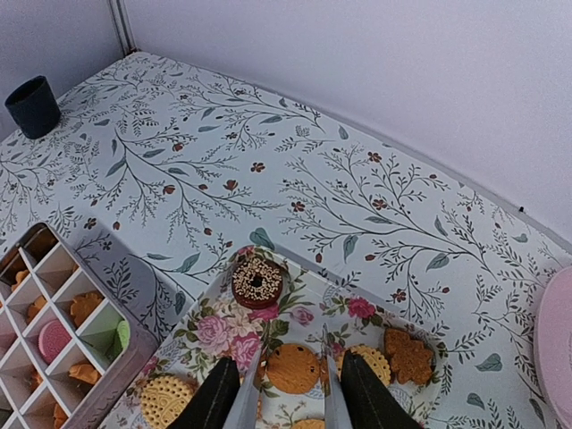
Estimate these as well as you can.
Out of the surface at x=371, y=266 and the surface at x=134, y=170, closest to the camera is the surface at x=371, y=266.
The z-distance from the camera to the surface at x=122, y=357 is 17.5 cm.
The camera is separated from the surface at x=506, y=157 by 31.5 cm.
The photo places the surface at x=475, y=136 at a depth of 32.7 cm.
